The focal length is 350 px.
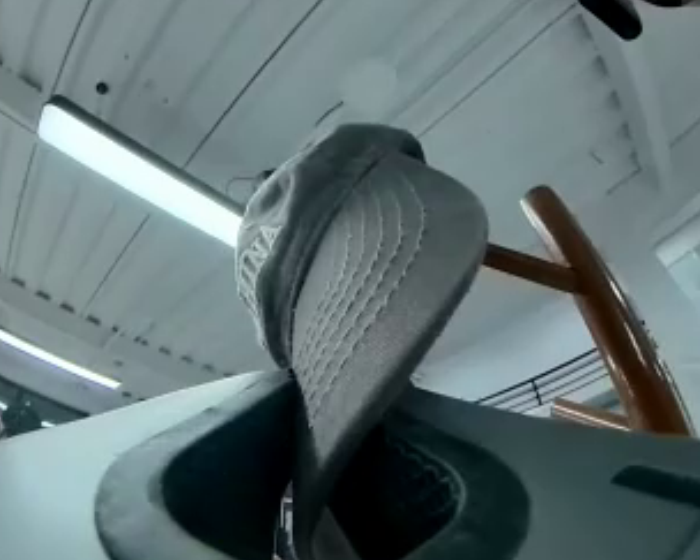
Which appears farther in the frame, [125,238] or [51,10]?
[125,238]

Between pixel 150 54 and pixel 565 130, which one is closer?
pixel 150 54

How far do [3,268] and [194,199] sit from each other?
2297 millimetres

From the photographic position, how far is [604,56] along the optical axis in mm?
1215

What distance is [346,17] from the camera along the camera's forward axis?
1.055m

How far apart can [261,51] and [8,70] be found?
1224mm

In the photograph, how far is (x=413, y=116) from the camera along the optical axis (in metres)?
1.414

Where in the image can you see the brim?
(355, 286)

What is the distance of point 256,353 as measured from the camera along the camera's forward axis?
305.3cm

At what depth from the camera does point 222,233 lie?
1.359 metres

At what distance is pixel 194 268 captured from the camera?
6.855 feet

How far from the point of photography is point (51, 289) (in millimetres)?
2209

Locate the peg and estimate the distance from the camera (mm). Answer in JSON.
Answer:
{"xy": [609, 300], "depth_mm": 224}

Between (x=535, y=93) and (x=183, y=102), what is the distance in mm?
1581

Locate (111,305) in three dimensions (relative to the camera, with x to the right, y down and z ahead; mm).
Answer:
(-1846, 269, 2390)

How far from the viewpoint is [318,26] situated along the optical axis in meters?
1.069

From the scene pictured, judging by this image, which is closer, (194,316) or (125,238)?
(125,238)

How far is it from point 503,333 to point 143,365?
10.769 feet

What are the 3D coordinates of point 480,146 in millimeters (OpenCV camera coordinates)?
(644, -620, 1579)
